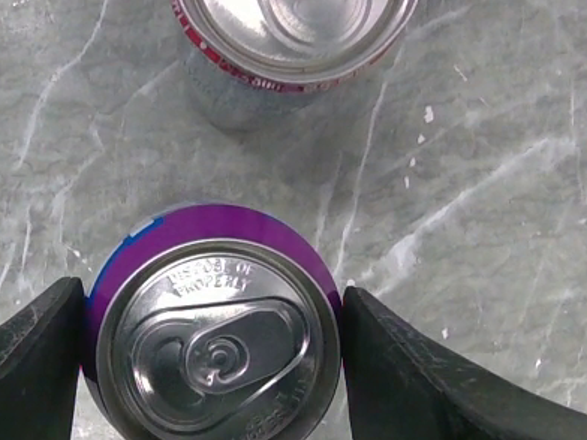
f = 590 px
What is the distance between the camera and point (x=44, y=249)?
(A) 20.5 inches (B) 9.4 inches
B
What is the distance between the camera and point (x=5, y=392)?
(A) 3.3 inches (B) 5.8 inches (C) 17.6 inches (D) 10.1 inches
A
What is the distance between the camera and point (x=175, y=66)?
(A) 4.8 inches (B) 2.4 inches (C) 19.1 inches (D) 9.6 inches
D
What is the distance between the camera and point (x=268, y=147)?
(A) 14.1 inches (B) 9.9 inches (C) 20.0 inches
B
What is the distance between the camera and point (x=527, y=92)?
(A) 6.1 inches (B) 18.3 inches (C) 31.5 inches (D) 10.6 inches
D
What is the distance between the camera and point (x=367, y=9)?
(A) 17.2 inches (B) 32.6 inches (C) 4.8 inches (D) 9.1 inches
C
